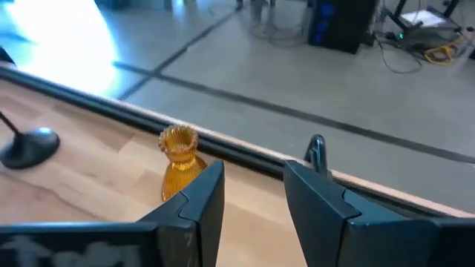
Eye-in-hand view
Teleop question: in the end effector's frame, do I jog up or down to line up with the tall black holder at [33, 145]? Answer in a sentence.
To aim directly at the tall black holder at [33, 145], the end effector must shift, in its own frame, down.

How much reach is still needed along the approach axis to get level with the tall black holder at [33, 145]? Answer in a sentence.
The forward distance from the fingertips along the gripper's axis to the tall black holder at [33, 145] is 204 mm.

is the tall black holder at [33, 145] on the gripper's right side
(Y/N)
N.

